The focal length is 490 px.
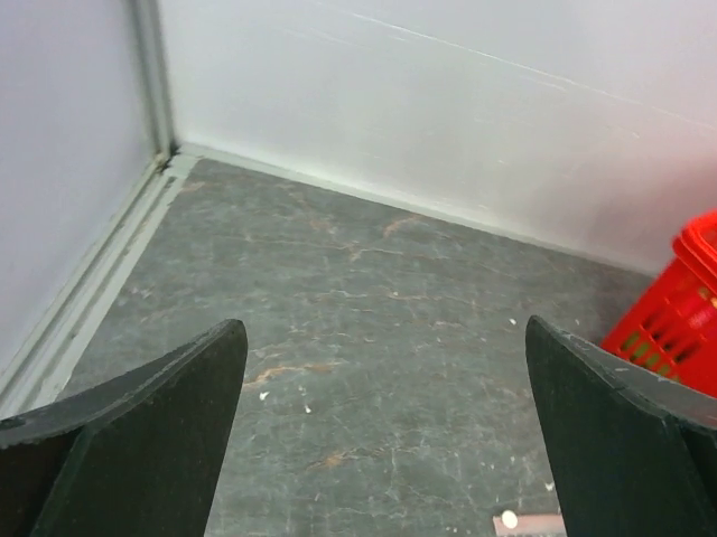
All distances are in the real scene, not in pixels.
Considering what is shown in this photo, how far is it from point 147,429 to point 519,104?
1.947ft

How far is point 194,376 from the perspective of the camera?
11.4 cm

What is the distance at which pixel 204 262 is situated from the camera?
1.934 feet

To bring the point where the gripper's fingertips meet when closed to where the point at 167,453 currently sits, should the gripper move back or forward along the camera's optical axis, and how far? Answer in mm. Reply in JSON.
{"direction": "back", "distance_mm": 49}

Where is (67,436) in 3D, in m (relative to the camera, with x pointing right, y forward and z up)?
(-0.042, 0.072, -0.024)

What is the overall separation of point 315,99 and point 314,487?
1.512ft

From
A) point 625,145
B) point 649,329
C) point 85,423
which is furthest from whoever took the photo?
point 625,145

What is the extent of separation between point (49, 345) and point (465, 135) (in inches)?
20.97

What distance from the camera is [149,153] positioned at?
70.2 centimetres

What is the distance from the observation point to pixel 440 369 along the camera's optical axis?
1.827ft

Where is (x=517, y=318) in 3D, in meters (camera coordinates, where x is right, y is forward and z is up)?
(0.209, 0.623, -0.065)

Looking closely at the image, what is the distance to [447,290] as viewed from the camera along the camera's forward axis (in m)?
0.630

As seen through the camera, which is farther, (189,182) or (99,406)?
(189,182)

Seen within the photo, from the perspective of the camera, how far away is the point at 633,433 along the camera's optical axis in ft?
0.269

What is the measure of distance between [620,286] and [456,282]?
264 millimetres

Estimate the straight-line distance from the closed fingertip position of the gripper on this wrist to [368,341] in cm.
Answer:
41.9

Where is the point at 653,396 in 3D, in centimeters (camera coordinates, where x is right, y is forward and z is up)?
(5.3, 8.3, -2.3)

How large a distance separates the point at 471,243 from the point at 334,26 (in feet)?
1.101

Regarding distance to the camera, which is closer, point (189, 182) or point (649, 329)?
point (649, 329)

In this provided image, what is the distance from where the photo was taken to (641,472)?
0.079 metres

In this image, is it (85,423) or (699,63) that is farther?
(699,63)

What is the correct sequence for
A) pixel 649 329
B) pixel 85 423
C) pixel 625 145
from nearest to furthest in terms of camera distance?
pixel 85 423 < pixel 649 329 < pixel 625 145

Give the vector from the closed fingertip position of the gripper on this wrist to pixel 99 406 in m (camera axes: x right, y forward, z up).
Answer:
(-0.054, -0.061, -0.005)

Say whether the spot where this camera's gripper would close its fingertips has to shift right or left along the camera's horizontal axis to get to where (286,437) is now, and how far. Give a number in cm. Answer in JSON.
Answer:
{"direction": "left", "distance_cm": 7.9}

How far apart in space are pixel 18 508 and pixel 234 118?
0.670 m

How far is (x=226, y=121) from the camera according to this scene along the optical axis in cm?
68.2

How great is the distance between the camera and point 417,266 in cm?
64.5
